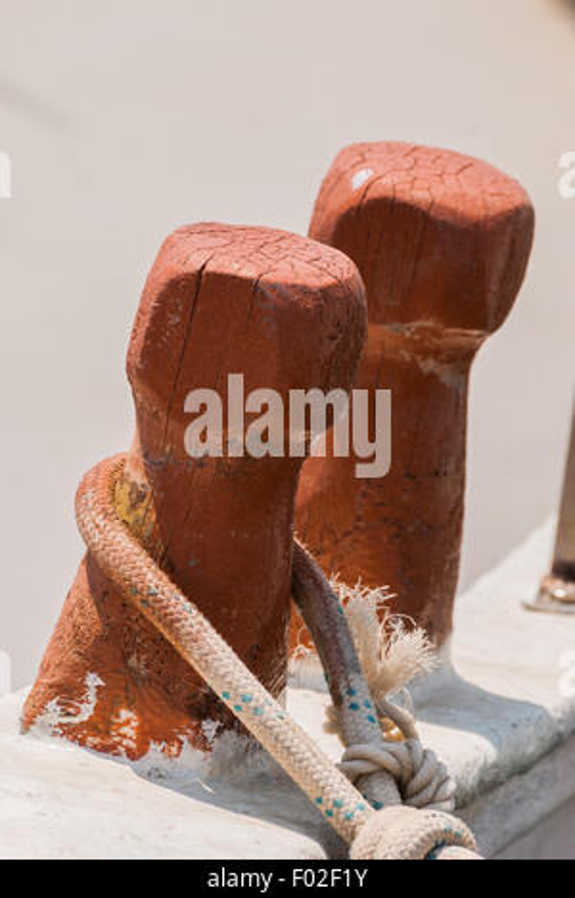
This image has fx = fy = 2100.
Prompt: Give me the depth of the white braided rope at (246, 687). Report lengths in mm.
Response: 864

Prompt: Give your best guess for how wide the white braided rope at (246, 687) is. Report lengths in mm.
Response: 16

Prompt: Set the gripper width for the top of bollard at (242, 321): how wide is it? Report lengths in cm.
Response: 10.2

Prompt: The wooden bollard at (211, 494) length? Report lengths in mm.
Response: 231

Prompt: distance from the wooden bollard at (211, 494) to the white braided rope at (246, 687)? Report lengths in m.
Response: 0.085

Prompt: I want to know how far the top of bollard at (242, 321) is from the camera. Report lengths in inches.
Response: 33.9

